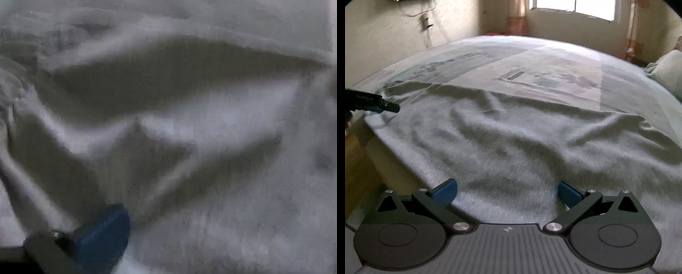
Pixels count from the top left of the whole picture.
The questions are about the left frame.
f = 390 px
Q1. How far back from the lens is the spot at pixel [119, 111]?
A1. 19.0 centimeters.

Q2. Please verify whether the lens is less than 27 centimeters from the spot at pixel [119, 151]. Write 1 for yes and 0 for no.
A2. 1

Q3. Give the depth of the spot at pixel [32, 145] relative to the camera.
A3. 16.1 centimeters.

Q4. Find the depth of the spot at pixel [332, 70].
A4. 21.3 centimeters.

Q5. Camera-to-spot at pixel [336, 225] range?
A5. 15.6 centimeters.

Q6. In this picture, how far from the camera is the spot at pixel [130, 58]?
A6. 20.0 centimeters.

